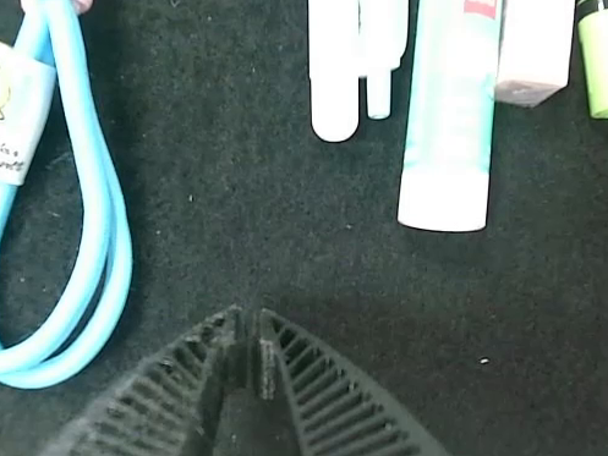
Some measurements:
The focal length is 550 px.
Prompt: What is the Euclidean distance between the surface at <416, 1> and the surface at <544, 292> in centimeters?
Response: 8.6 centimeters

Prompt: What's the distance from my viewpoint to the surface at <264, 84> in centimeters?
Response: 14.9 centimeters

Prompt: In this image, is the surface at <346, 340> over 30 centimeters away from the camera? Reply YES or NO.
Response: NO

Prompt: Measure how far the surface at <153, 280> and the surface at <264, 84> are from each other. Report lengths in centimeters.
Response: 6.0 centimeters

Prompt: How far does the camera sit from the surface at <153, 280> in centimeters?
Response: 14.5 centimeters

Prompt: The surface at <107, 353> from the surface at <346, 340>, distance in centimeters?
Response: 6.4 centimeters

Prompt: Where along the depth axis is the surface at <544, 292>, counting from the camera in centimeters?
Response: 15.4 centimeters

